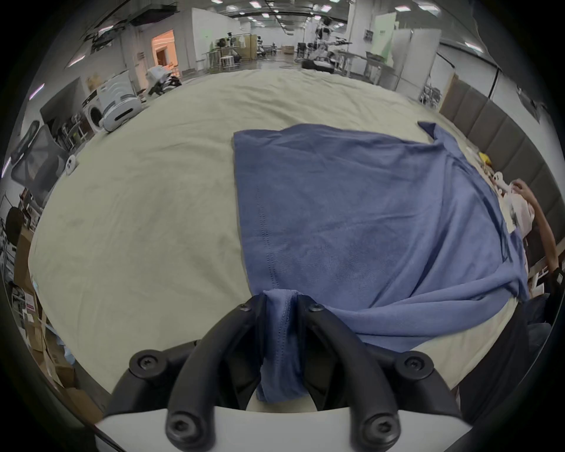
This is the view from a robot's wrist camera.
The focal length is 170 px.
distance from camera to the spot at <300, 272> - 139 mm
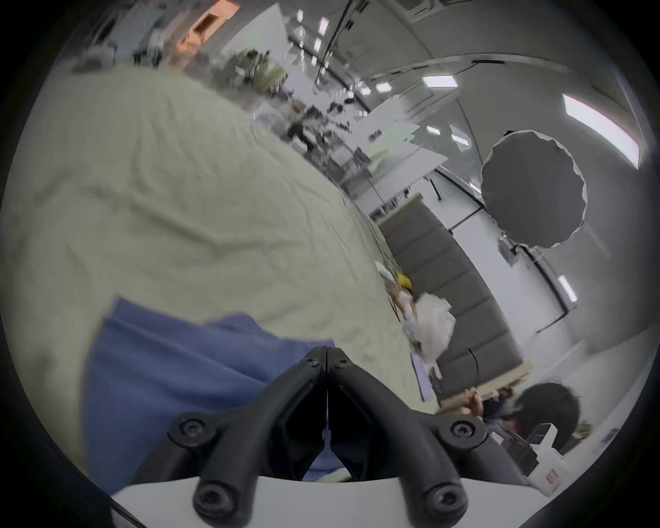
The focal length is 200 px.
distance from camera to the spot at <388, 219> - 1228 mm
